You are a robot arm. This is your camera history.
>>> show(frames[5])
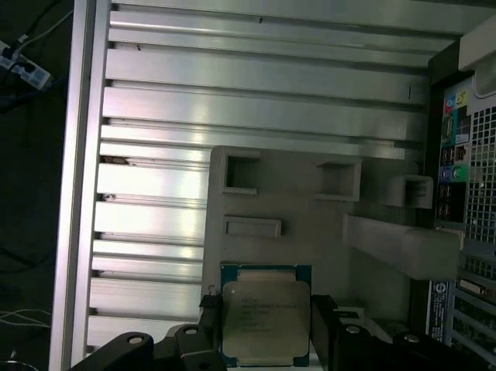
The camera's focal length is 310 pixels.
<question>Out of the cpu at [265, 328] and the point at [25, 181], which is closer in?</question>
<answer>The cpu at [265, 328].</answer>
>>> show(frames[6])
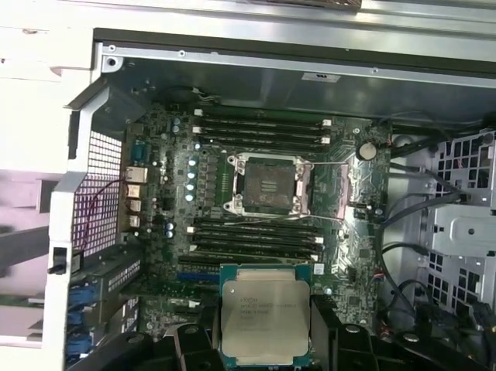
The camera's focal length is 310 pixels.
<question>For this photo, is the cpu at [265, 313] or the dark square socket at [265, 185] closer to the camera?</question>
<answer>The cpu.</answer>
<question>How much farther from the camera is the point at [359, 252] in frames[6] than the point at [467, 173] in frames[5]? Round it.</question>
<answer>10 centimeters.</answer>
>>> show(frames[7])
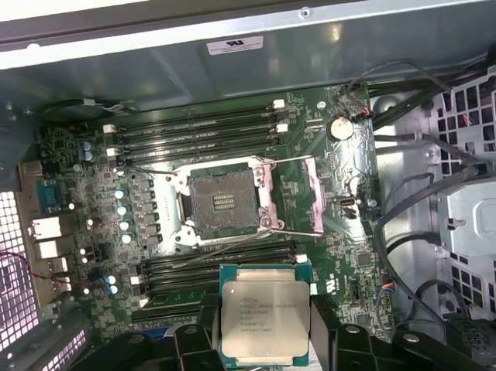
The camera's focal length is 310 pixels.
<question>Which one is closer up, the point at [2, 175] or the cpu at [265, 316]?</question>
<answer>The cpu at [265, 316].</answer>
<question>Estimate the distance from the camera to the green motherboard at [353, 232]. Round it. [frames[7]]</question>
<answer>29 centimeters.</answer>
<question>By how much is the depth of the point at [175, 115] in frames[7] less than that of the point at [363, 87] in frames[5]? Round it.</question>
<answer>4 centimeters.</answer>
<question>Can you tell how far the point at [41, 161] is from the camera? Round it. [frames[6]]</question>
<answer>38 centimeters.</answer>
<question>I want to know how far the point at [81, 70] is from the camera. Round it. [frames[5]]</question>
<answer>31 centimeters.</answer>
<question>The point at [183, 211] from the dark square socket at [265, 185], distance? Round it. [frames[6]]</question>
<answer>10 centimeters.</answer>
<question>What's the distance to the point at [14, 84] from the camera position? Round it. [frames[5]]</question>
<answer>108 centimeters.</answer>
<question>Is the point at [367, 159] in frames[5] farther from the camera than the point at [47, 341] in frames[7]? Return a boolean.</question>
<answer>True</answer>
